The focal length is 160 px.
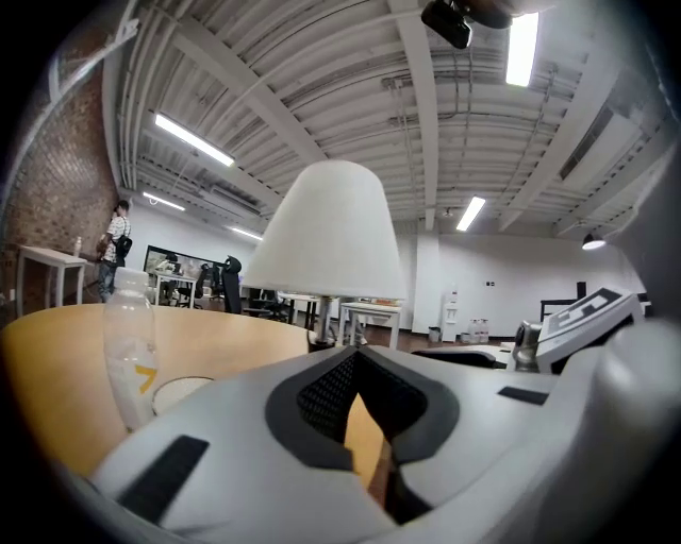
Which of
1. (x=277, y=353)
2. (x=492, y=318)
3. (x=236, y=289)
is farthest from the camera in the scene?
(x=492, y=318)

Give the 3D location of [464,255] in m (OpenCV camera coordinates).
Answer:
(2.684, -0.300, 3.349)

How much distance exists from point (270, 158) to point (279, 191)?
104.2 cm

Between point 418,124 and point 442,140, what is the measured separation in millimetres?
411

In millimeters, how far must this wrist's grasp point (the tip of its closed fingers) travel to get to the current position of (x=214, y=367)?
373

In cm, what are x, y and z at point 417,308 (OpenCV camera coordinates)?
(154.0, 94.8, 351.8)

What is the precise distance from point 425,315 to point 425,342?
0.705 metres

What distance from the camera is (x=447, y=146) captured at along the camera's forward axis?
5.488 feet

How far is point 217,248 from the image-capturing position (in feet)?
13.216

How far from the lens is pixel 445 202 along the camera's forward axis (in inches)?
117.45

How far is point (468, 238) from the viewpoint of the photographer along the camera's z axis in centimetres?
335.2

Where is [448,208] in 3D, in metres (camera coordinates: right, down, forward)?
(1.774, -1.090, 2.576)

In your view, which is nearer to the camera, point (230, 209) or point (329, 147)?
point (329, 147)

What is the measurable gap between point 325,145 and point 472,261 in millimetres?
3863

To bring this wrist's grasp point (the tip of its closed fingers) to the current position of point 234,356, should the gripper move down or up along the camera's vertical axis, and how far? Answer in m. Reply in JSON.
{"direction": "down", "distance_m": 0.171}

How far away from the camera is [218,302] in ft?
12.917

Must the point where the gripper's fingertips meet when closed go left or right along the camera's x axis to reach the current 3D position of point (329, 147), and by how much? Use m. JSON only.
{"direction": "left", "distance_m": 0.331}

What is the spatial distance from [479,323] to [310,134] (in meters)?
4.643

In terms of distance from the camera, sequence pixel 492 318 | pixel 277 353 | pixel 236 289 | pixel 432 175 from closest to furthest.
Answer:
1. pixel 277 353
2. pixel 236 289
3. pixel 432 175
4. pixel 492 318

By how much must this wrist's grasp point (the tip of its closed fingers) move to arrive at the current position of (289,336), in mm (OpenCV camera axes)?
(-245, 211, 458)

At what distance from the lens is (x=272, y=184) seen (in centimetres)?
293.3

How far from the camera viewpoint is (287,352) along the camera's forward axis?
43.1 cm

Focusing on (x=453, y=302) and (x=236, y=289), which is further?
(x=453, y=302)

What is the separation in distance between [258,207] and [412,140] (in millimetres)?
3957

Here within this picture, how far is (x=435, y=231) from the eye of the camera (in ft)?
11.863

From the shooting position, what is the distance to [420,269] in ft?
11.901

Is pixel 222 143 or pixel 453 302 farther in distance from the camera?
pixel 453 302
